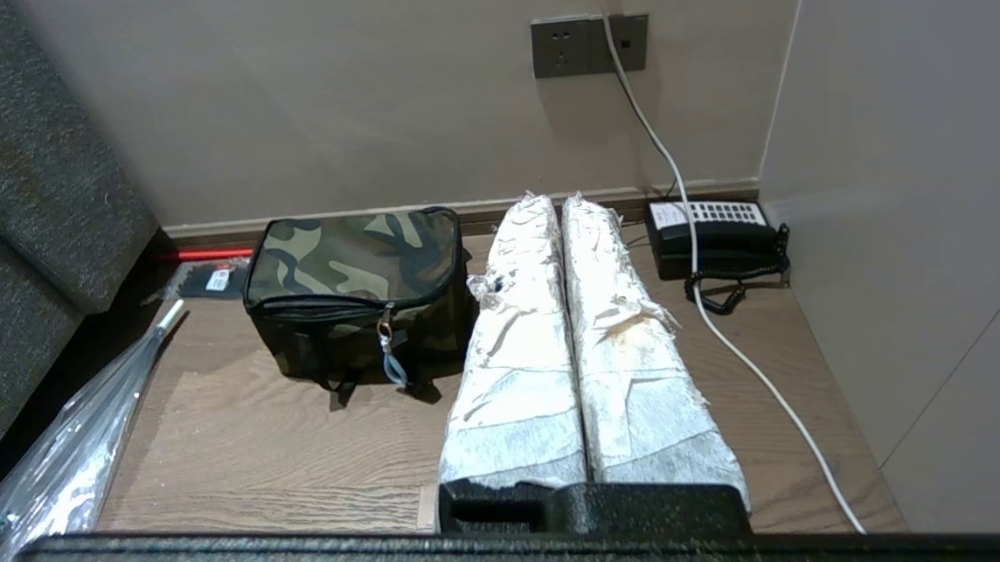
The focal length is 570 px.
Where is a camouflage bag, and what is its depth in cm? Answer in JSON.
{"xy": [357, 301], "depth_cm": 79.7}
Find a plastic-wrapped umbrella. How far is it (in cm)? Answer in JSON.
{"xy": [46, 499], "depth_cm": 75.0}
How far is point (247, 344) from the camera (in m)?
0.978
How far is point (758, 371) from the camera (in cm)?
83.5
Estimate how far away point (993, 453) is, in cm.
53.6
